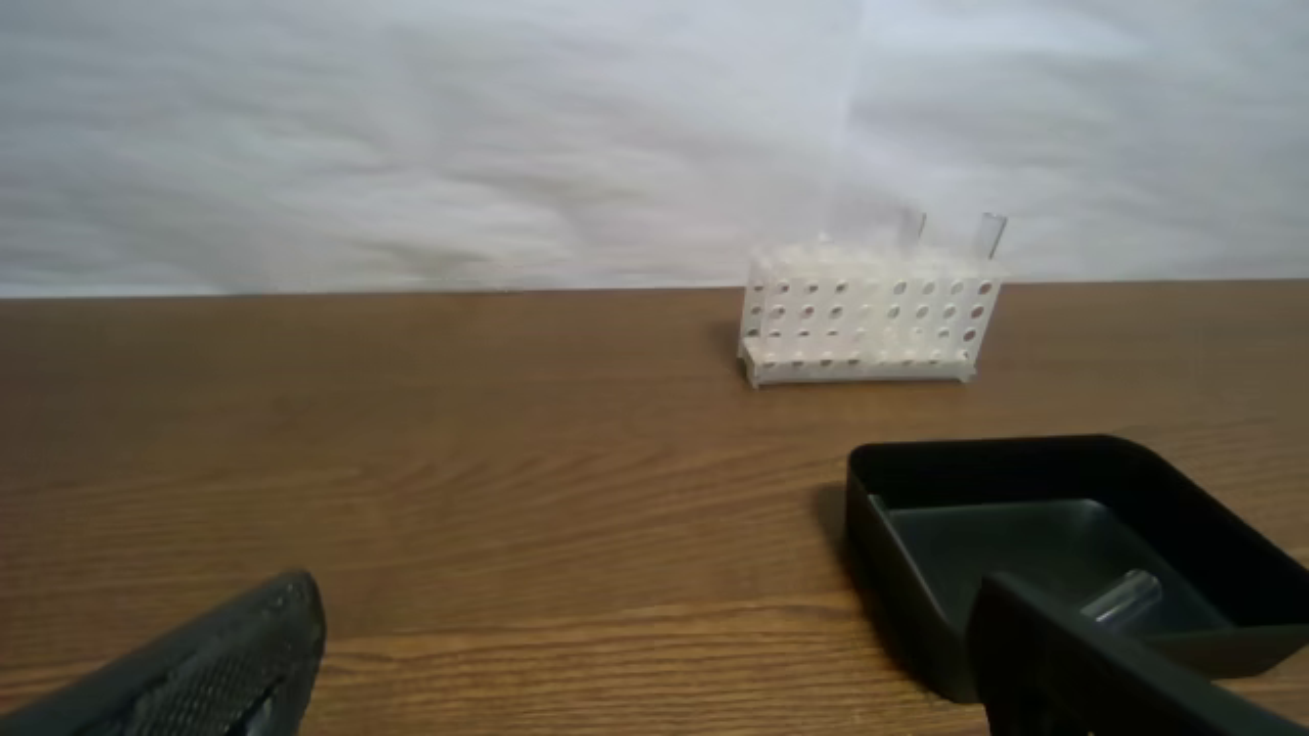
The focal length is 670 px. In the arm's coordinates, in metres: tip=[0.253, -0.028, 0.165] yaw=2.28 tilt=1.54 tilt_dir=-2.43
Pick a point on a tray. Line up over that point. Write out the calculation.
Tray: at (1064, 563)
Going straight down, the gripper lands: below the picture
Offset right in the picture ≈ 0.221 m
Offset up in the picture ≈ 0.206 m
Picture right, in the arm's axes = (cos(yaw), sin(yaw)) = (cos(2.28), sin(2.28)) = (-0.651, 0.759)
Picture up, in the arm's axes = (-sin(yaw), cos(yaw)) = (-0.759, -0.651)
Move = offset right * picture right + offset up * picture up = 0.221 * (-0.651, 0.759) + 0.206 * (-0.759, -0.651) = (-0.300, 0.034) m
Target = tip + move = (0.253, -0.028) + (-0.300, 0.034) = (-0.047, 0.006) m
Distance to move = sqrt((-0.300)^2 + 0.034^2) = 0.302 m
Lined up before the move (within 0.02 m)? 0.302 >= 0.02, so no
